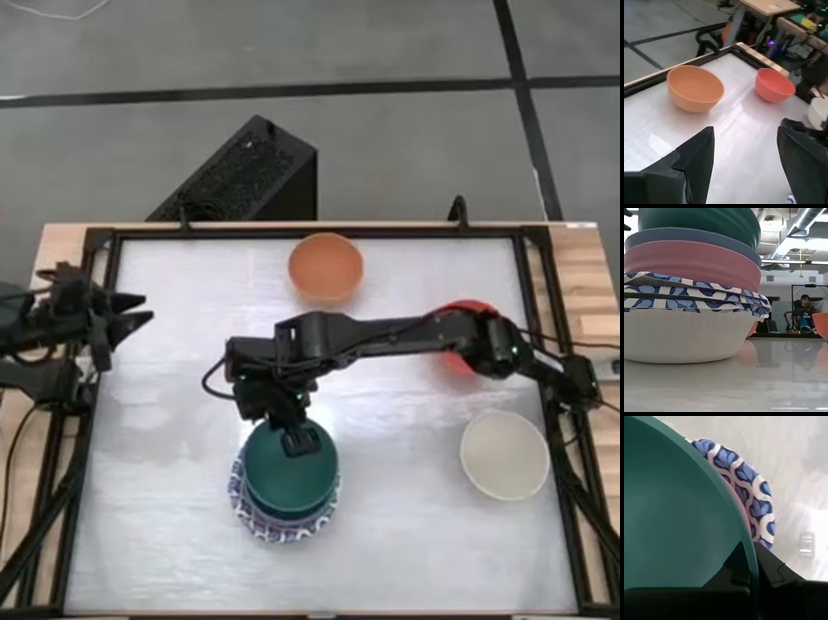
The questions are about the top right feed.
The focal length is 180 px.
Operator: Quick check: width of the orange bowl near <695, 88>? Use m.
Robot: Approximately 0.152 m
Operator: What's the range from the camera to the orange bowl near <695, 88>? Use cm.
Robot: Approximately 54.6 cm
